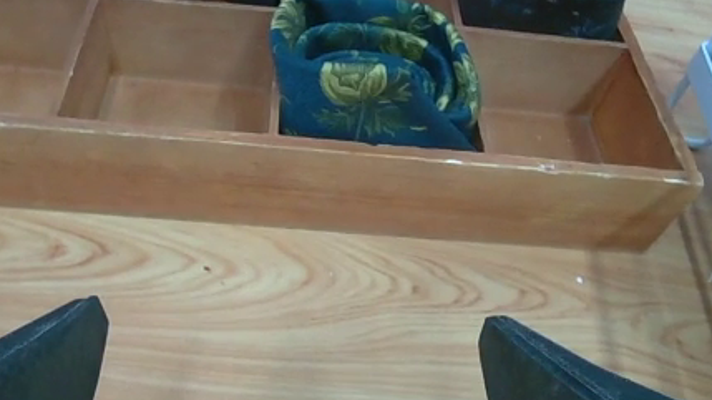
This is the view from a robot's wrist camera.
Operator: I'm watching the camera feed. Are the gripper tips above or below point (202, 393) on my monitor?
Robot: Above.
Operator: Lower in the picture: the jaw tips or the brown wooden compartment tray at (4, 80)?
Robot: The jaw tips.
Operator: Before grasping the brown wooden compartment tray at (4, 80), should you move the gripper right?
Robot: No.
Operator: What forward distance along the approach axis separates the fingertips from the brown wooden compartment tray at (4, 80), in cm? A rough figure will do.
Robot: 18 cm.
